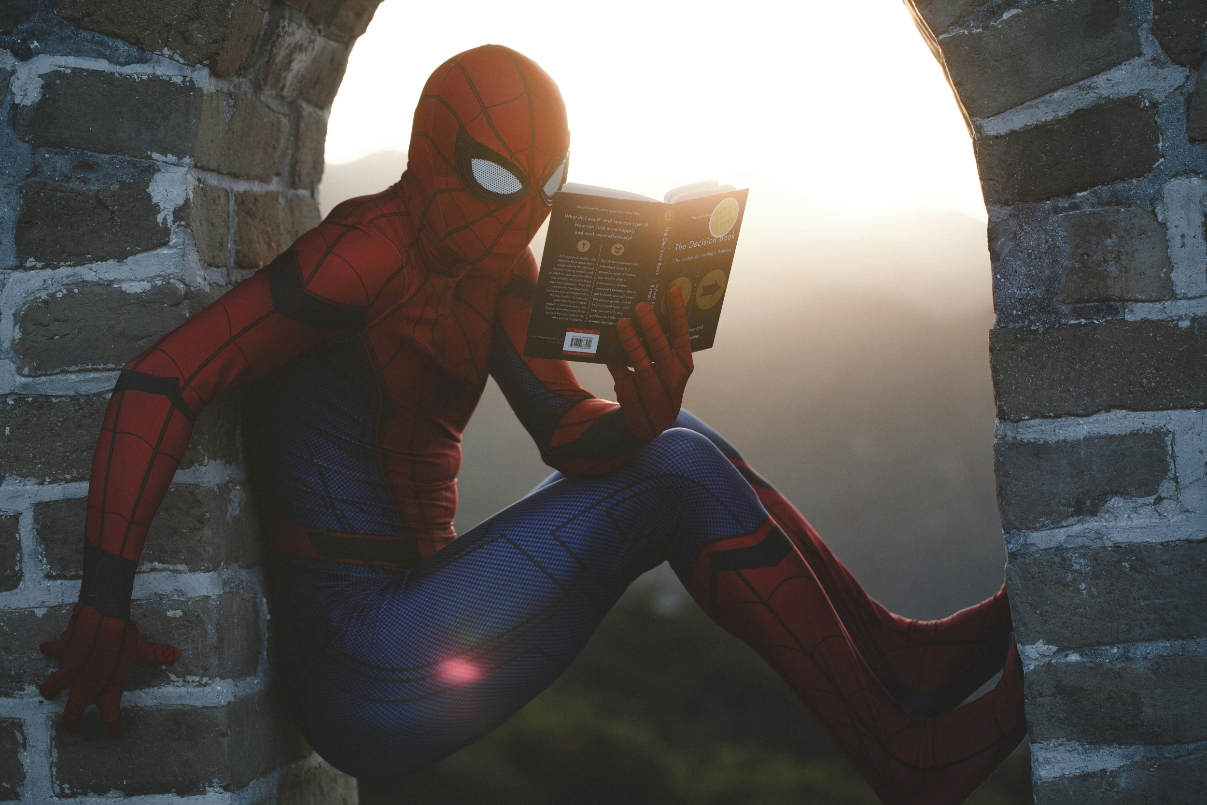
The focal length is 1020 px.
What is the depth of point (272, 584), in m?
1.235
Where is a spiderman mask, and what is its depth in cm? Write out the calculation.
Location: (485, 158)
Opposite edges: (466, 267), (505, 47)
Size in the image = sqrt((505 - 466)^2 + (267 - 47)^2) = 223 px
Actual size ≈ 25.0 cm
Distance from the camera = focal length * actual size / size in the image = 1020 * 25.0 / 223 = 114.3 cm
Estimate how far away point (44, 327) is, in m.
1.121
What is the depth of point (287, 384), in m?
1.192
